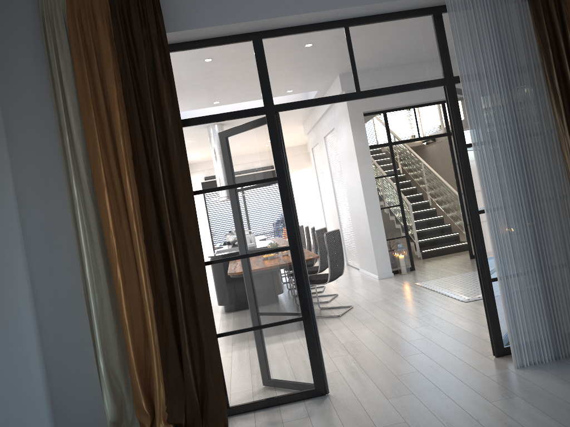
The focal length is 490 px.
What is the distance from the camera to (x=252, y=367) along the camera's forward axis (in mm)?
3546

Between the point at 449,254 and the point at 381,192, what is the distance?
7.03 feet

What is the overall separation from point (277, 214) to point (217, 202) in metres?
0.44

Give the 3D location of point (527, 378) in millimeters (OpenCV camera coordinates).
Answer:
(1601, 1175, 3259)

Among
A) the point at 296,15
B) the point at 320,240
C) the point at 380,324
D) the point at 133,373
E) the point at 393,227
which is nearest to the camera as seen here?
the point at 133,373

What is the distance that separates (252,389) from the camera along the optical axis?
11.6 feet

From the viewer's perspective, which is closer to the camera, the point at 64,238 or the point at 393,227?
the point at 64,238

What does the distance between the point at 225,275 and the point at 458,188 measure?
5825mm

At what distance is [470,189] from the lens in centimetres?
373

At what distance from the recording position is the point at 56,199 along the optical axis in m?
3.24

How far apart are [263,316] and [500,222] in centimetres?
181

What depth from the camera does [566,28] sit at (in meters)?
3.51

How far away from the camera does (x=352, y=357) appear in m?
4.32

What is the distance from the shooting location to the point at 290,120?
11265 mm

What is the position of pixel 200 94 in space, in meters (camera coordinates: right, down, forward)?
(-0.61, -0.77, 3.57)

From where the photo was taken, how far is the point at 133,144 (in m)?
3.23

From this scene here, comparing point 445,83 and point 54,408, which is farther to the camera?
point 445,83

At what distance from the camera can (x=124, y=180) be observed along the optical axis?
10.4 feet

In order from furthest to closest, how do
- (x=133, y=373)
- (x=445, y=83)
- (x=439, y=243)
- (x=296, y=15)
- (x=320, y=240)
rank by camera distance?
(x=439, y=243), (x=320, y=240), (x=445, y=83), (x=296, y=15), (x=133, y=373)

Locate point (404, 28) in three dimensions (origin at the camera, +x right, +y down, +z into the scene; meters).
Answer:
(0.91, -1.31, 3.74)

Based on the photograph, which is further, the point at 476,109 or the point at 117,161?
the point at 476,109

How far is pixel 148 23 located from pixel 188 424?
8.56ft

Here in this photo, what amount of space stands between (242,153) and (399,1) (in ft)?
5.13
